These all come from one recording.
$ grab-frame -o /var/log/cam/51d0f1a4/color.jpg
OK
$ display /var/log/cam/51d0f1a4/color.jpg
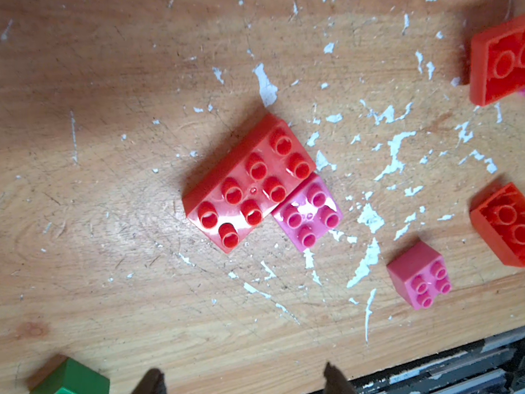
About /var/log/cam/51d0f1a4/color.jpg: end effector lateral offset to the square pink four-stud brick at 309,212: 4 cm to the right.
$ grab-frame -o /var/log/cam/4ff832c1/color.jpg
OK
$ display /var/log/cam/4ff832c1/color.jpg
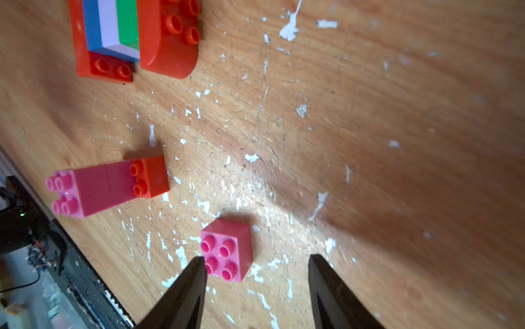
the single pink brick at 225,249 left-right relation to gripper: Left.
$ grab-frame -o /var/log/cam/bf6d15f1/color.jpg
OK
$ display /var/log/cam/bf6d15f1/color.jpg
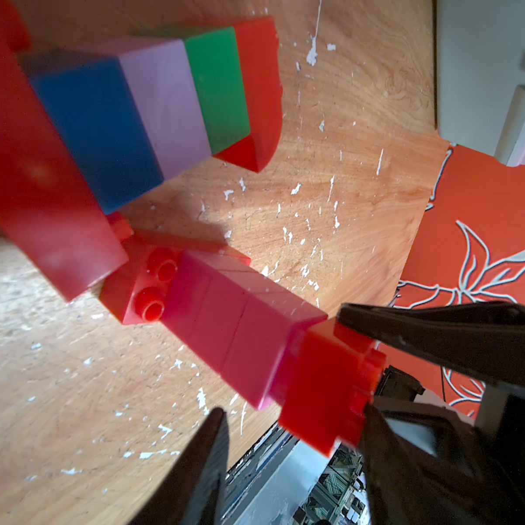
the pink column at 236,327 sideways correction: 2 cm to the left.
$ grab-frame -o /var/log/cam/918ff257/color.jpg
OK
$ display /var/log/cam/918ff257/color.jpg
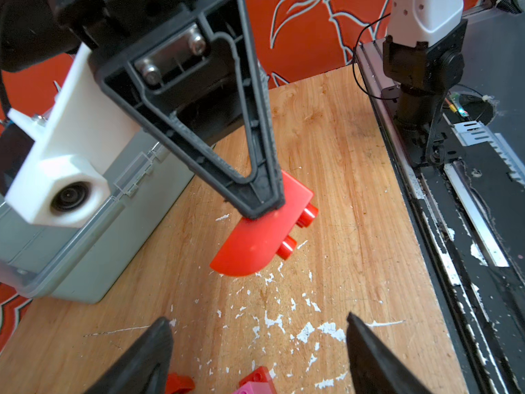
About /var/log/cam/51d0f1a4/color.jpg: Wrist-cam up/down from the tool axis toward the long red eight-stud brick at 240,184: Up.
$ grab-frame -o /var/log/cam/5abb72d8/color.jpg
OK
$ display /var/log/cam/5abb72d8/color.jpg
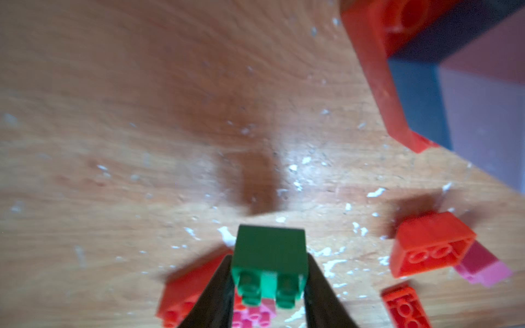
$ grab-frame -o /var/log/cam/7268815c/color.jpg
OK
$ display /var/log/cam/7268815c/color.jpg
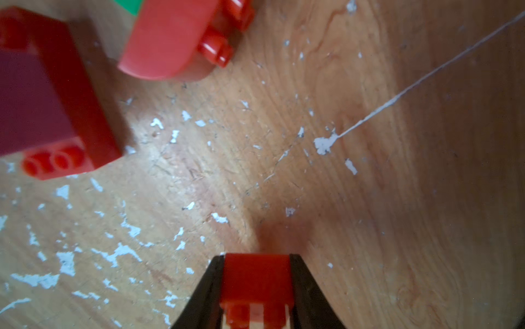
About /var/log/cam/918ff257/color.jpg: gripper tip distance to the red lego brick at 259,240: 3 cm.
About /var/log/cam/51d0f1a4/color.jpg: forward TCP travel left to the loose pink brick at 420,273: 11 cm.
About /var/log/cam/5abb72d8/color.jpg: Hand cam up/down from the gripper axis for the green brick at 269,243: Up.
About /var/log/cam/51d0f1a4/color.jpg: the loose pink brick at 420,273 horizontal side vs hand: Right.
